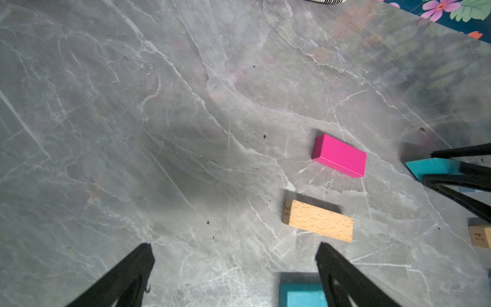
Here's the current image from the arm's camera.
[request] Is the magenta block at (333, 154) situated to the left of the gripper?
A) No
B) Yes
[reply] A
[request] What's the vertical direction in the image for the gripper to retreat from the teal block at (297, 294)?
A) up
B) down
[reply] A
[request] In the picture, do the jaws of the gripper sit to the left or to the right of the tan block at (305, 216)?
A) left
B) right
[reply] A
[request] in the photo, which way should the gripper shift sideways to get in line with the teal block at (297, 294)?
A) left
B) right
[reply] B
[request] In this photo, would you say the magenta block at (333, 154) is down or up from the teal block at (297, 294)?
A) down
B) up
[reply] B
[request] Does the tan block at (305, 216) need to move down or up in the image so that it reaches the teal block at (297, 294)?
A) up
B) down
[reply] B
